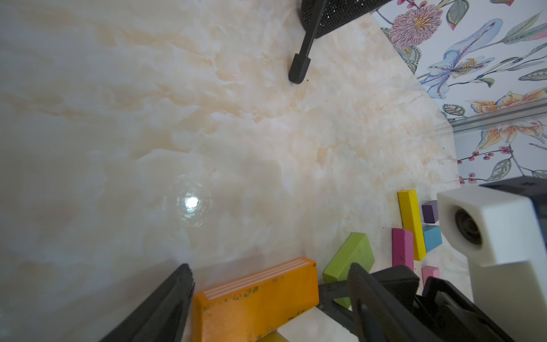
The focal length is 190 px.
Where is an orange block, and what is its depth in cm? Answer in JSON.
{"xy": [240, 310], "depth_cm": 10.1}
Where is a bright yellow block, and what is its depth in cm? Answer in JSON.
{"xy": [409, 205], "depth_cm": 27.4}
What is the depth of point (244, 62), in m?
0.145
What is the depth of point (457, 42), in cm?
38.9
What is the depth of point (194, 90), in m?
0.119
